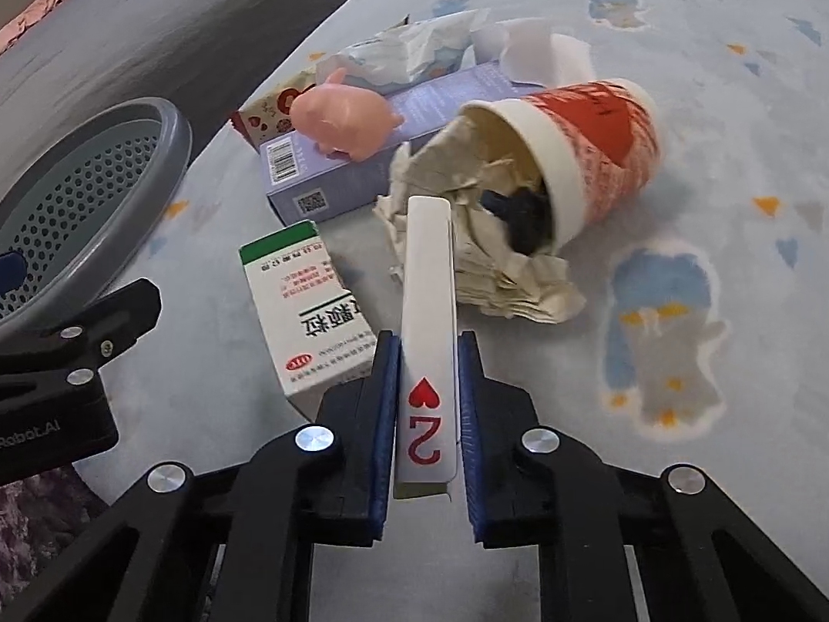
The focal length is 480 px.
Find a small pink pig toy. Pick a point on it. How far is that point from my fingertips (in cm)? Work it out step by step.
Where the fingertips would meet: at (428, 372), depth ≈ 12.9 cm
Small pink pig toy: at (344, 119), depth ≈ 20.1 cm
Forward = object depth − fingertip depth = 20.1 − 12.9 = 7.2 cm
Right of the fingertips ≈ -3.6 cm
Down from the fingertips ≈ -9.0 cm
Distance = √(forward² + right² + down²) = √(7.2² + (-3.6)² + (-9.0)²) = 12.1 cm
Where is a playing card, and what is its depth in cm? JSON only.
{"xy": [428, 324], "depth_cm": 12.2}
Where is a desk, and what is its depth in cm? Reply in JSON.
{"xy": [807, 254], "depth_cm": 17.4}
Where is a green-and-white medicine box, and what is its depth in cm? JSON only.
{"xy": [313, 308], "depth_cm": 17.5}
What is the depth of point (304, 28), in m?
0.713
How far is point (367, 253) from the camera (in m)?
0.225
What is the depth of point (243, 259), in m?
0.195
